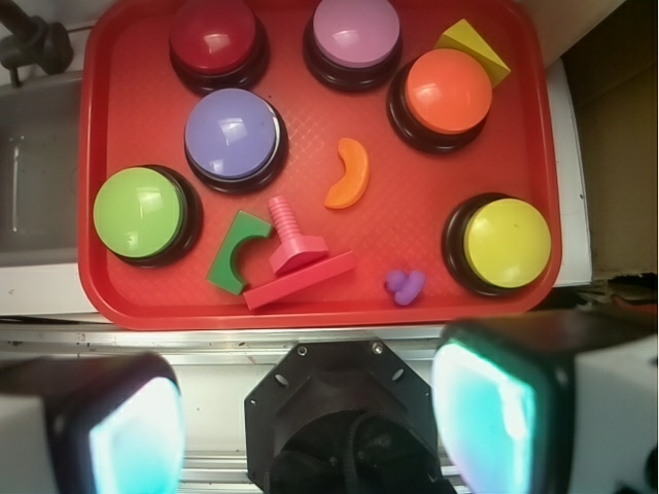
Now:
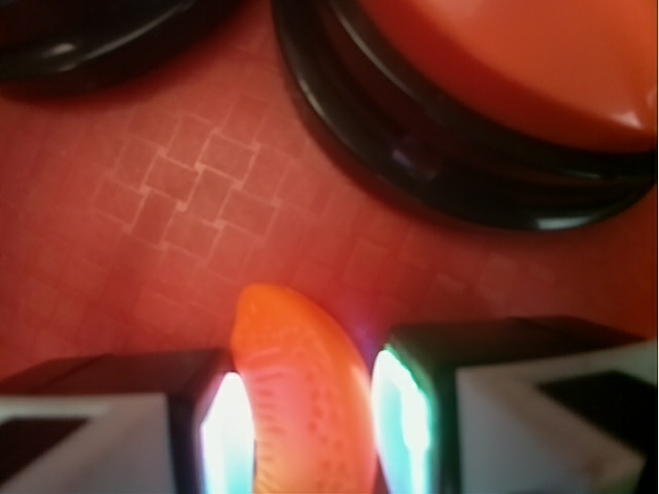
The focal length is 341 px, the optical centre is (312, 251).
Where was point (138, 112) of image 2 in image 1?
[351, 103]
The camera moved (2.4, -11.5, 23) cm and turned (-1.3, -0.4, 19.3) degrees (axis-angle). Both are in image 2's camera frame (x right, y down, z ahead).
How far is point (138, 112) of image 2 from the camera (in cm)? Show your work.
Same point in image 1: (351, 103)
Lens distortion: too large to triangulate
Depth by eye ~ 6.5 cm
